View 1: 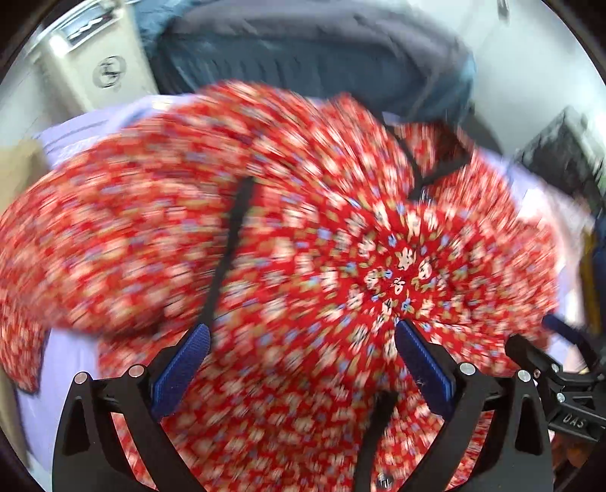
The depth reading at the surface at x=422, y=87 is 40.4 centimeters.
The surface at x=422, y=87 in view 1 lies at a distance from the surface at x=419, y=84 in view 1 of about 1.2 centimeters.
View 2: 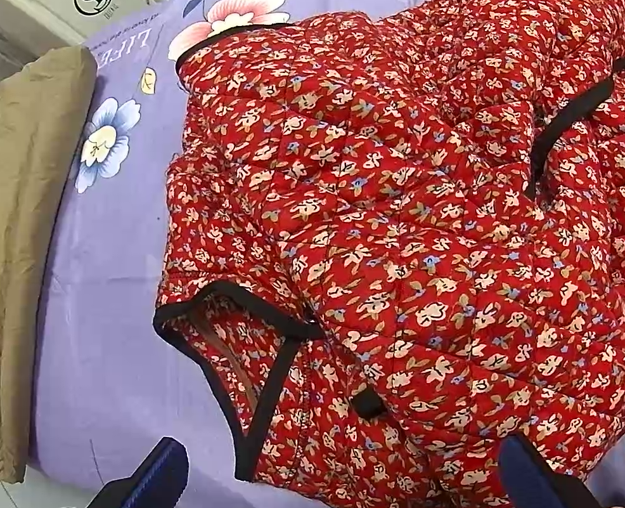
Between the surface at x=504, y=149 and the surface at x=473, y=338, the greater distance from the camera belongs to the surface at x=504, y=149.
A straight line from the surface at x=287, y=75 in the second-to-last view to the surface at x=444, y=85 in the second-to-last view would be 47.1 centimeters long.
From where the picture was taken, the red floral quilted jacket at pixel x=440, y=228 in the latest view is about 22.9 centimeters away.
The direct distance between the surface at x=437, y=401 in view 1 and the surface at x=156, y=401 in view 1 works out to 10.6 centimeters.
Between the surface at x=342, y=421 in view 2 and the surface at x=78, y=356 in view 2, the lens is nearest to the surface at x=342, y=421 in view 2.
